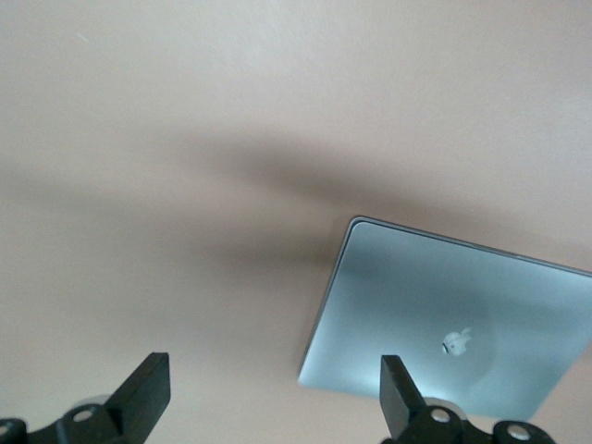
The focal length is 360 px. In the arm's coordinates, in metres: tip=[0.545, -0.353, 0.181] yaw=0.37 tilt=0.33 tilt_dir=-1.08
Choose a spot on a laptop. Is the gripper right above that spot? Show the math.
Laptop: pixel (452, 324)
Where the gripper would land: (278, 211)
Gap right in the image ≈ 0.183 m
Gap up in the image ≈ -0.134 m
Image right, in the arm's axes = (cos(yaw), sin(yaw)) = (cos(0.37), sin(0.37)) = (0.932, 0.362)
Image up, in the arm's axes = (-sin(yaw), cos(yaw)) = (-0.362, 0.932)
Move = gap right × image right + gap up × image up = 0.183 × (0.932, 0.362) + (-0.134) × (-0.362, 0.932) = (0.219, -0.059) m
Target = tip + move = (0.545, -0.353) + (0.219, -0.059) = (0.764, -0.412) m
Length of the move = √(0.219² + (-0.059)²) = 0.227 m
Lined up (within 0.02 m)? 0.227 ≥ 0.02, so no
